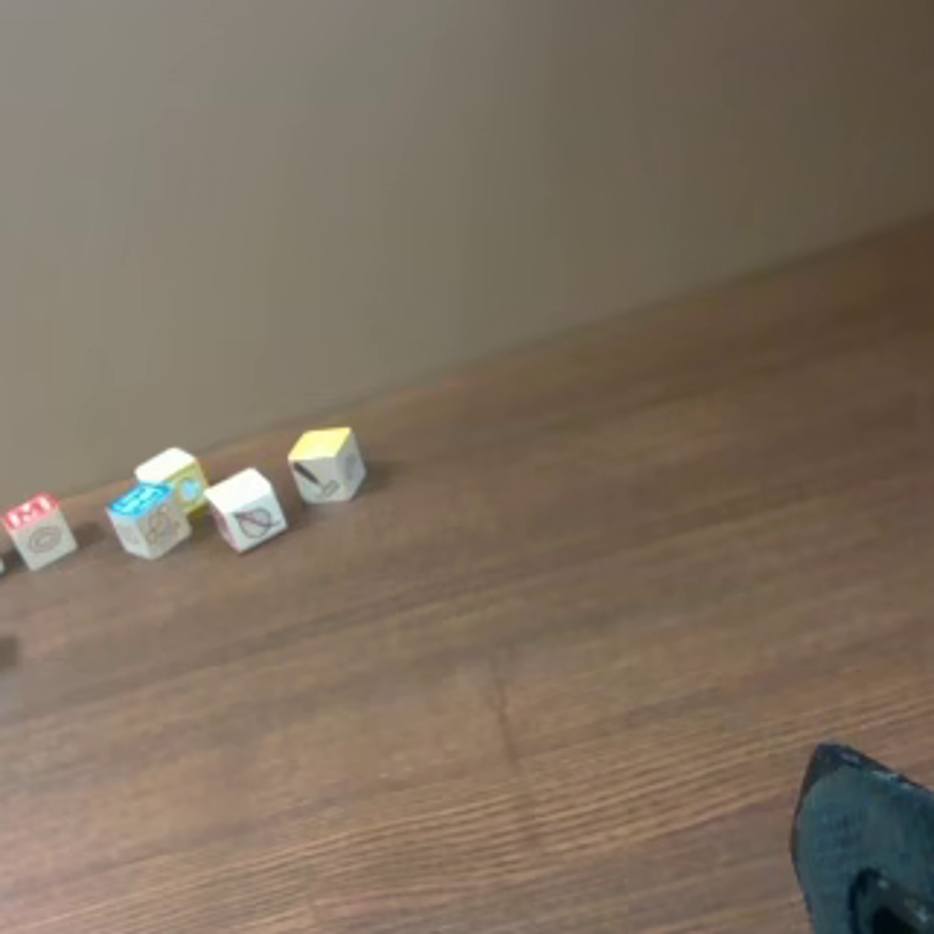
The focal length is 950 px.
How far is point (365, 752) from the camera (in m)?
0.355
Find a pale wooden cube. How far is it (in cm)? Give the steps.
Position in the image: (248, 516)
Edges: (230, 477), (263, 542)
Size in the image = √((263 − 230)² + (542 − 477)²) = 73 px
True size ≈ 3.9 cm
Depth = focal length × true size ÷ size in the image = 950 × 3.9 ÷ 73 = 50.8 cm
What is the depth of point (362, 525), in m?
0.497
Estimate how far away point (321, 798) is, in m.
0.341
